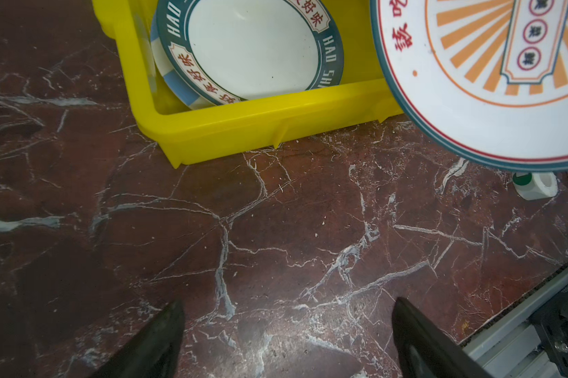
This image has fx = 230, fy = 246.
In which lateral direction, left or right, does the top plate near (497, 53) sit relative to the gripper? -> I'm going with right.
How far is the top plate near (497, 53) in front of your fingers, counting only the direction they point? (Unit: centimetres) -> 9.9 cm in the pointing direction.
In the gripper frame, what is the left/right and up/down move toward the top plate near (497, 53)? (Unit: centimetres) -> Go 13.4 cm right and 8.8 cm up.
